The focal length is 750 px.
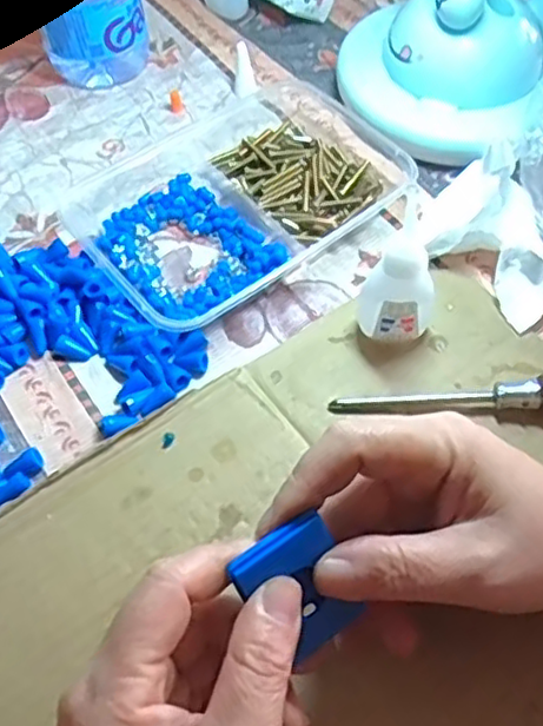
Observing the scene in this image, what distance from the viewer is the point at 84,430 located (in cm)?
34.7

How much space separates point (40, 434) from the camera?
13.74 inches

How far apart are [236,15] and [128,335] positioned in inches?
11.21

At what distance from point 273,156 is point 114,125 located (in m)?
0.112

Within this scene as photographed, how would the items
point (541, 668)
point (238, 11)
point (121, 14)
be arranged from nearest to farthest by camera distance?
point (541, 668) < point (121, 14) < point (238, 11)

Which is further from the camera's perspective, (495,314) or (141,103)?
(141,103)

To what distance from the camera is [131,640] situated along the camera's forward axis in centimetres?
22.4

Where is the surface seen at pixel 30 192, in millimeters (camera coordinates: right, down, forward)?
(-138, -98, 436)

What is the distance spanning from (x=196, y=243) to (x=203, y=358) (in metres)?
0.079

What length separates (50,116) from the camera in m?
0.477

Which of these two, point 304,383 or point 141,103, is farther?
point 141,103

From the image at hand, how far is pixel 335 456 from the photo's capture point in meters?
0.245

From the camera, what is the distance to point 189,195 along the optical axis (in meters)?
0.417

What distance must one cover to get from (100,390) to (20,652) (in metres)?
0.116

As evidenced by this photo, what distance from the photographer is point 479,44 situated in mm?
407

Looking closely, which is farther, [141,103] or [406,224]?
[141,103]

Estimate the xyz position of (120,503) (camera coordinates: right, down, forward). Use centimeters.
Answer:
(-6.3, 5.9, 32.6)

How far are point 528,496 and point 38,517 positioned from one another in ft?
0.647

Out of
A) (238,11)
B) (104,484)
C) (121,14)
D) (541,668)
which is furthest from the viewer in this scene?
(238,11)

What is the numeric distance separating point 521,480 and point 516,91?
0.267 meters

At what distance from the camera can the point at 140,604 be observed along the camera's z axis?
228 millimetres

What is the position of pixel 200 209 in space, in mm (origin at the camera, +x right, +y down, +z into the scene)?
(-39, -85, 414)

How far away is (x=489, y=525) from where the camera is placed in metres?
0.245
